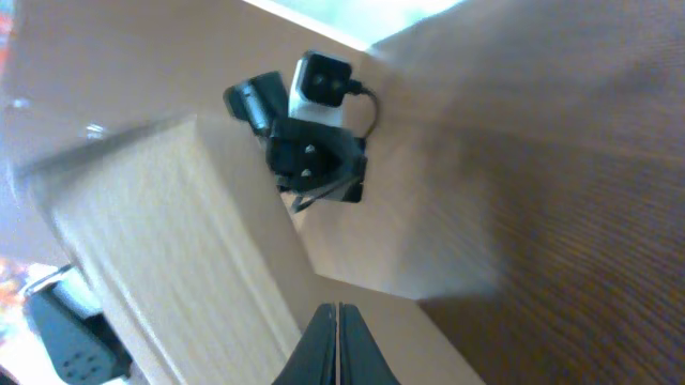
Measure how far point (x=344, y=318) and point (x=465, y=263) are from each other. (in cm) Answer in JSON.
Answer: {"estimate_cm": 21.0}
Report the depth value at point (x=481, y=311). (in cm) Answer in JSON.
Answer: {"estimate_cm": 23.6}
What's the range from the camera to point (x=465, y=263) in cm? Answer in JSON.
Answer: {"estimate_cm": 26.7}
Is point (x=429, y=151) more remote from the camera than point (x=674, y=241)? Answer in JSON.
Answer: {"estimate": true}
